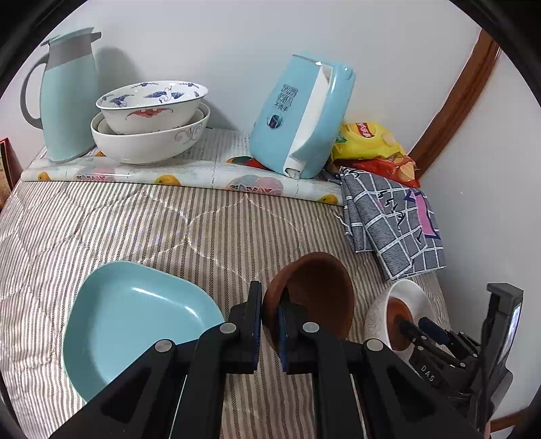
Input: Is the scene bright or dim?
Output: Bright and evenly lit
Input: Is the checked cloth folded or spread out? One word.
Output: Folded
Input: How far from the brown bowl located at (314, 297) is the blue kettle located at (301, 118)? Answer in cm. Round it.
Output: ~24 cm
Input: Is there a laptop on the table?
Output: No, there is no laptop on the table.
